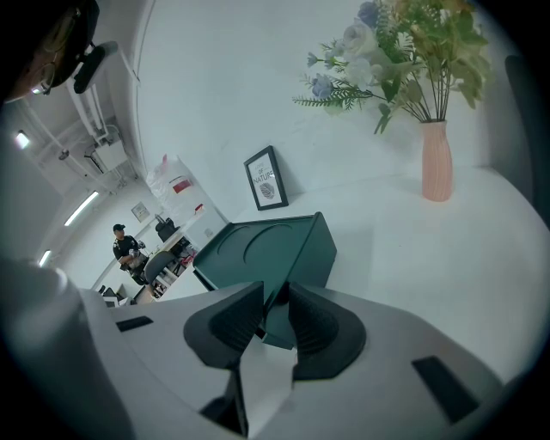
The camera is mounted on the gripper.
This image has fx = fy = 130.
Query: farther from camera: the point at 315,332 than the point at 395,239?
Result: No
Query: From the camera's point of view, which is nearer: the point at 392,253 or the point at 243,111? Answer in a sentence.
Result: Between the point at 392,253 and the point at 243,111, the one more in the foreground is the point at 392,253.
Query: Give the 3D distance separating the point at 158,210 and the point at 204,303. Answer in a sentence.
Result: The straight-line distance between the point at 158,210 and the point at 204,303 is 498.0 cm.
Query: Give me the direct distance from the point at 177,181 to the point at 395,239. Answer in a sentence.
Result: The vector from the point at 177,181 to the point at 395,239 has a length of 109.9 cm.
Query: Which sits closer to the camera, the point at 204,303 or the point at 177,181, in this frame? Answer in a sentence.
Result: In the comparison between the point at 204,303 and the point at 177,181, the closer to the camera is the point at 204,303.
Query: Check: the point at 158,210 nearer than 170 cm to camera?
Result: No
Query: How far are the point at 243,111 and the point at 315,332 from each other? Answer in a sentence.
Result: The 3D distance between the point at 243,111 and the point at 315,332 comes to 52.2 cm.
